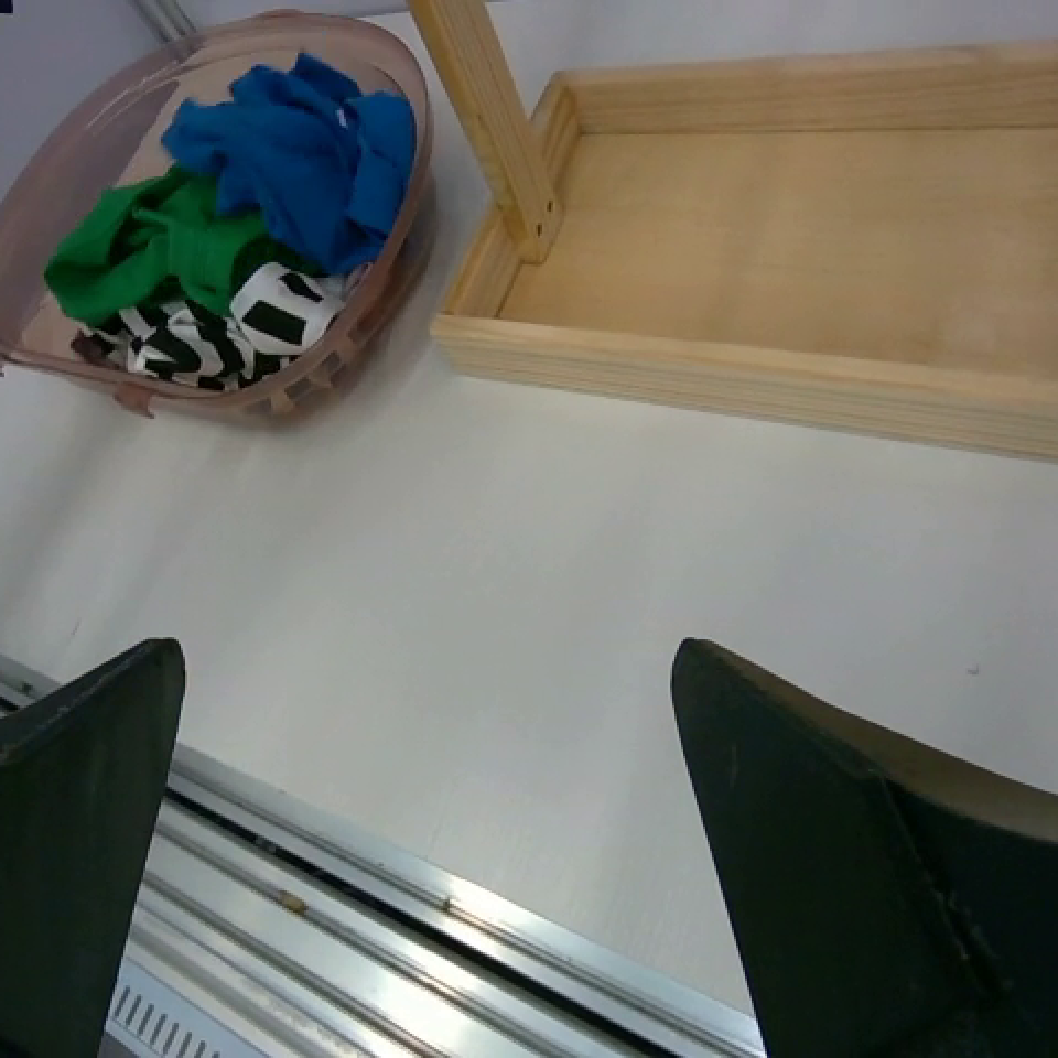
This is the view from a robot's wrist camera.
Operator: Is the cloth at pixel (307, 148)'s width under 72 millimetres? Return a boolean.
Robot: false
Operator: From this vantage point, how far off is the cloth at pixel (307, 148) in mm?
Robot: 582 millimetres
Operator: Quick one: depth of the green garment at pixel (155, 241) in mm?
Robot: 603 millimetres
